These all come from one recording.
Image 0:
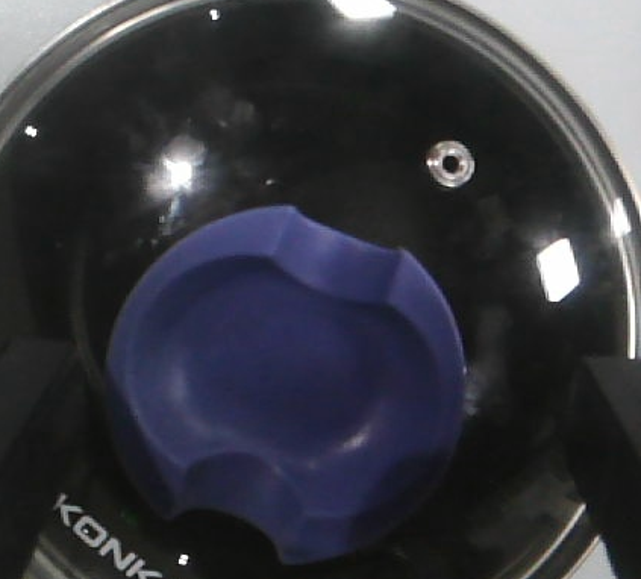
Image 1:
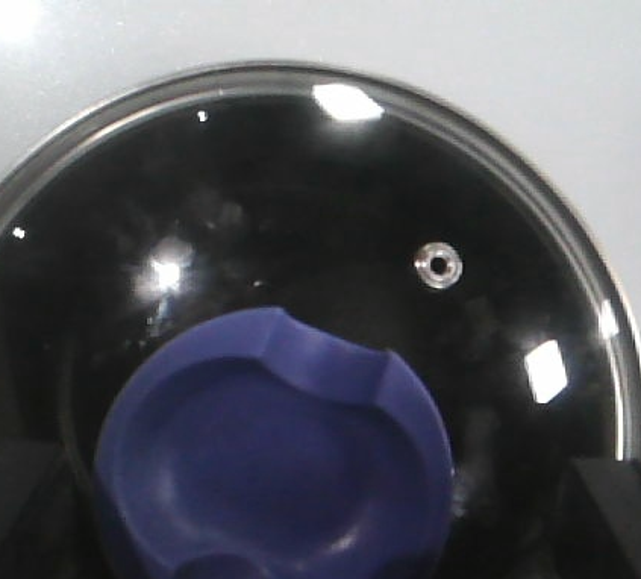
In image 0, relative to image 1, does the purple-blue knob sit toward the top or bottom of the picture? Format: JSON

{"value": "top"}

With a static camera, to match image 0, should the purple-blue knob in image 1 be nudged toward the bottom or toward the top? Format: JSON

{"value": "toward the top"}

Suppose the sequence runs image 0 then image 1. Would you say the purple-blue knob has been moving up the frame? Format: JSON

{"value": "no"}

